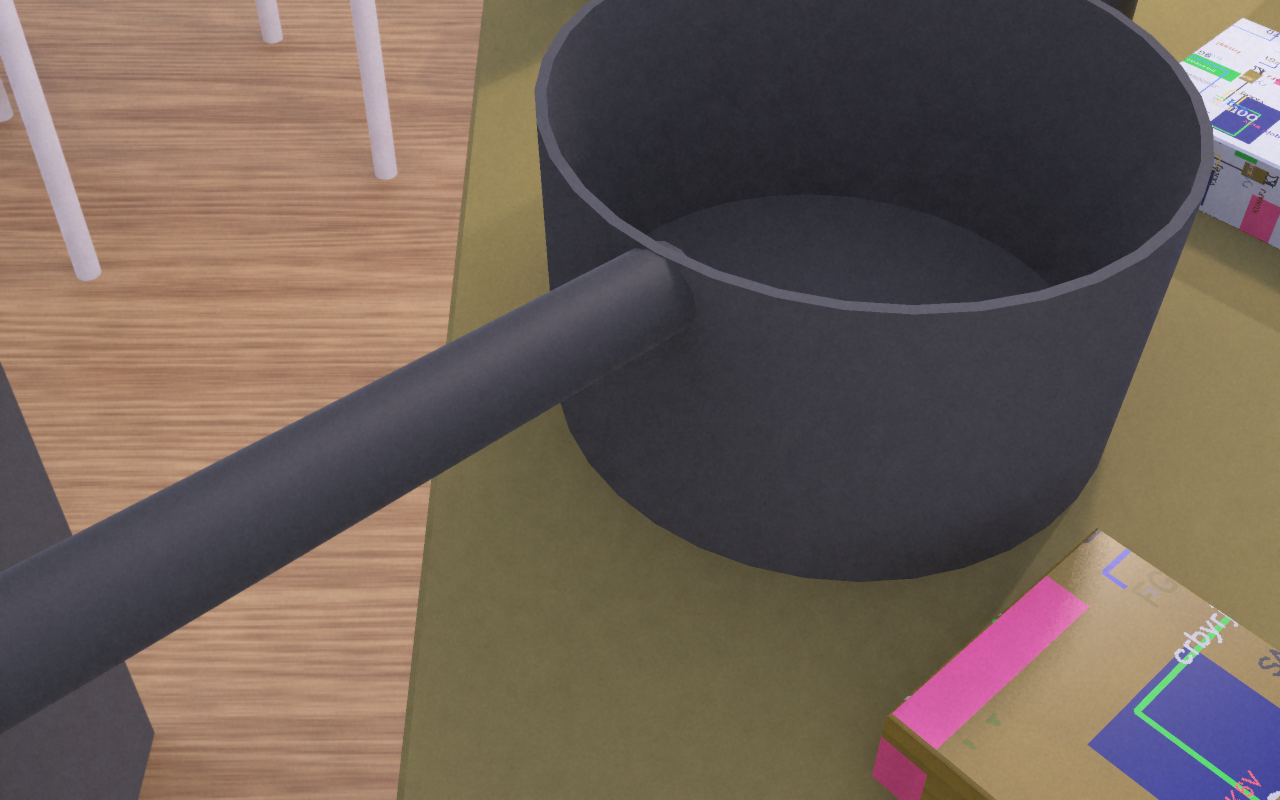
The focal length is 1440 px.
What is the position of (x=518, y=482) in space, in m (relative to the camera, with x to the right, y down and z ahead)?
(-0.034, 0.023, 0.398)

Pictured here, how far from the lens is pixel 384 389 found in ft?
0.876

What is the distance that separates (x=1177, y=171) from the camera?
14.61 inches

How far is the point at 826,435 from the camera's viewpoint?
0.335 metres

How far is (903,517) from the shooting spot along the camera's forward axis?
14.02 inches

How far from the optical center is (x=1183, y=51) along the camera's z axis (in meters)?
0.561

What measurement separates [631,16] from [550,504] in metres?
0.141

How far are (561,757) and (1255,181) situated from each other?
0.977 ft

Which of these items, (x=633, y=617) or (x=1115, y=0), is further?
(x=1115, y=0)

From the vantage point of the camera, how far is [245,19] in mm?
2090

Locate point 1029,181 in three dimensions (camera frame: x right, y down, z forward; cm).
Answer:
(12.1, -6.8, 44.5)

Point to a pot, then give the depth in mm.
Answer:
(744, 371), 329 mm

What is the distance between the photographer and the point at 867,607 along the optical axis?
369 mm

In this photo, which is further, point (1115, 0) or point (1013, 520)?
point (1115, 0)

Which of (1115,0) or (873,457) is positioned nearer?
(873,457)

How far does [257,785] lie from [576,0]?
847 millimetres

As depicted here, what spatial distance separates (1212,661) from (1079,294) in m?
0.090

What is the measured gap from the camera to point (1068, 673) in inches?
12.70
